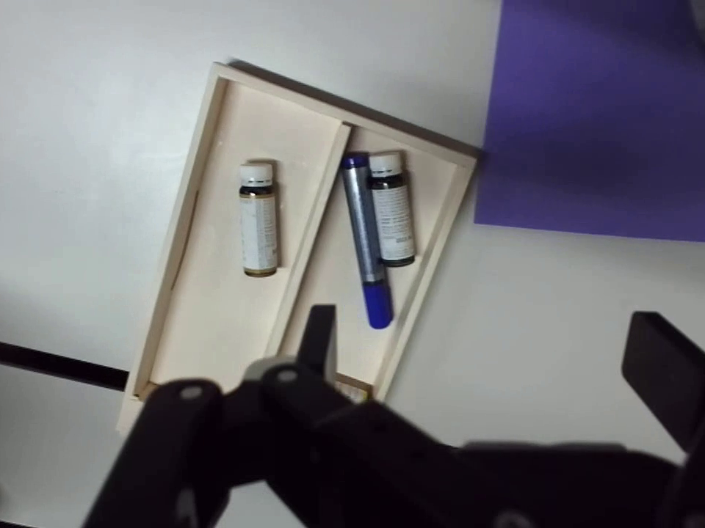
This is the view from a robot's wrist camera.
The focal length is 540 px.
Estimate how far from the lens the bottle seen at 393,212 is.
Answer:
Roughly 14.6 inches from the viewpoint.
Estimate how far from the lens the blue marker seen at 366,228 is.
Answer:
Roughly 14.9 inches from the viewpoint.
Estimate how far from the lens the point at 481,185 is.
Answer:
Roughly 15.1 inches from the viewpoint.
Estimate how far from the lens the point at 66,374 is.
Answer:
Roughly 17.7 inches from the viewpoint.
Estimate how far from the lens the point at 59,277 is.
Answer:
Roughly 16.6 inches from the viewpoint.
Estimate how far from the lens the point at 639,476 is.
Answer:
Roughly 3.4 inches from the viewpoint.
